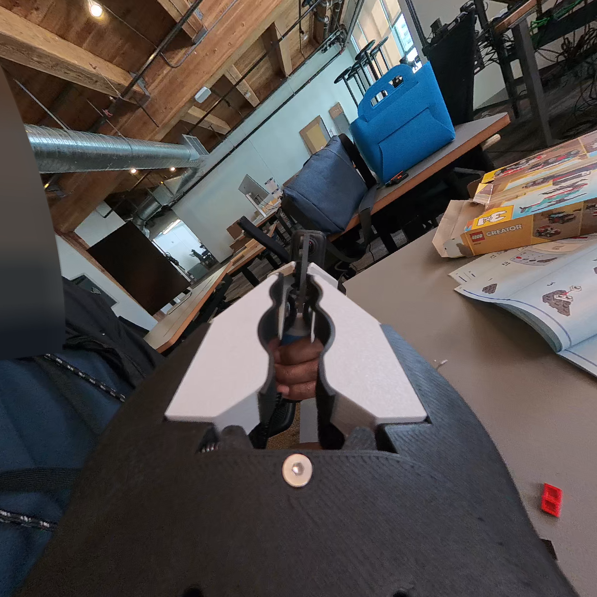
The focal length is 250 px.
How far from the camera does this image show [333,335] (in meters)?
0.091

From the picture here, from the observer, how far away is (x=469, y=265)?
1.221ft

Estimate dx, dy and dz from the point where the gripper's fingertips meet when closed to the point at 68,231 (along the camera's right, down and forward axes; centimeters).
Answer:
(-443.2, -126.9, 467.0)

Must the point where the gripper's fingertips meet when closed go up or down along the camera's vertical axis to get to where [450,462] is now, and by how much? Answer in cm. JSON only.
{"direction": "down", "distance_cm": 5.1}

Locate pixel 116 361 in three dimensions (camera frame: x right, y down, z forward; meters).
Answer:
(-0.215, 0.075, 0.296)

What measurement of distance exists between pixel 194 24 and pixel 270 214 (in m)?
2.506

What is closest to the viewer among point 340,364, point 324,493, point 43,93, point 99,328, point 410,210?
point 324,493

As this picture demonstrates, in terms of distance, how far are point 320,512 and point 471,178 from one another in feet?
4.669

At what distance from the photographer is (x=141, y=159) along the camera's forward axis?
150.26 inches

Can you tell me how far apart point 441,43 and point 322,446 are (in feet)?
5.338

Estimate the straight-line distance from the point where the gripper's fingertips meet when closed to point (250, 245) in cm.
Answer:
303.6

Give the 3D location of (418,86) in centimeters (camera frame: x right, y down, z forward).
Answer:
(40.8, -71.9, 84.8)

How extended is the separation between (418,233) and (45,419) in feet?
3.819

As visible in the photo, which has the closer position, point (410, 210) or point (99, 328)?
point (99, 328)

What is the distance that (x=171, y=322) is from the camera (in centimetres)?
176.3

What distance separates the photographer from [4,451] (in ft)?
0.634

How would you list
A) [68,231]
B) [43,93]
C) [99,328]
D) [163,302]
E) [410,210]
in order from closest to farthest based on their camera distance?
[99,328]
[410,210]
[163,302]
[43,93]
[68,231]

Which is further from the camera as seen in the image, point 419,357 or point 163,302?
point 163,302

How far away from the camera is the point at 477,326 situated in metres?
0.291

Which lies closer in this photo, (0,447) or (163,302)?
(0,447)

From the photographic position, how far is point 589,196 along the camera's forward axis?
10.74 inches

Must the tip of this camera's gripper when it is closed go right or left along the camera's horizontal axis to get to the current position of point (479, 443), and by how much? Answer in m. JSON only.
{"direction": "right", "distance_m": 0.045}

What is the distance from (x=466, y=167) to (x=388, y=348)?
53.11 inches

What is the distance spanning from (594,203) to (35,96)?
4852mm

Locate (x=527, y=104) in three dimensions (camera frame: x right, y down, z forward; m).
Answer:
(2.525, -2.142, 2.758)

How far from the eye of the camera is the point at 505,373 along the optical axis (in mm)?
235

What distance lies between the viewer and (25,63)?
227.3cm
